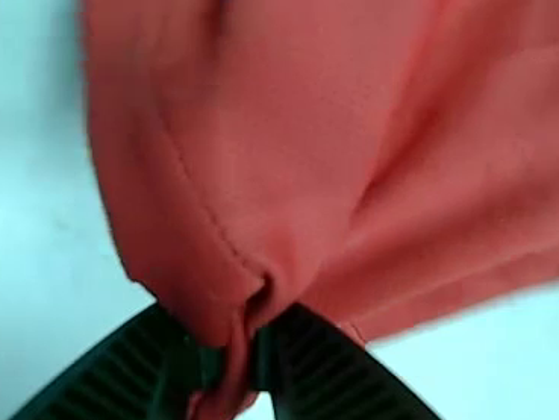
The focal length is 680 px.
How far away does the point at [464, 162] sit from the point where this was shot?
roughly 17.5 centimetres

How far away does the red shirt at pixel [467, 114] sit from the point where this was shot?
roughly 17.3 centimetres

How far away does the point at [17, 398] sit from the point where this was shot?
roughly 22.9 centimetres

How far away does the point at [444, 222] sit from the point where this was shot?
roughly 18.1 centimetres

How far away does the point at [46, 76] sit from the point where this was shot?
roughly 18.6 centimetres

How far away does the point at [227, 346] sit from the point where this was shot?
roughly 12.2 centimetres

